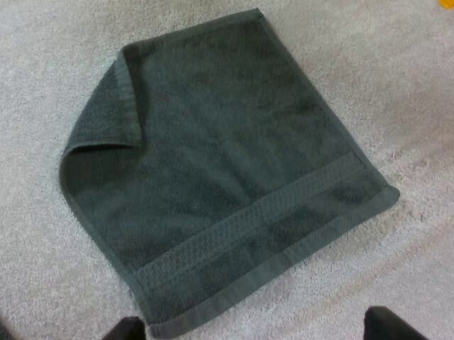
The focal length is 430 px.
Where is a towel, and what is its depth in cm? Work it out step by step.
Position in the image: (219, 178)
Opposite edges: (134, 43), (281, 272)
Size in pixels = √((281 − 134)² + (272 − 43)²) = 272 px
Actual size ≈ 25.6 cm
Depth = focal length × actual size / size in pixels = 430 × 25.6 / 272 = 40.5 cm
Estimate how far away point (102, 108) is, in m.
0.391
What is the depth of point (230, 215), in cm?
37.9
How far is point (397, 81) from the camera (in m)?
0.479
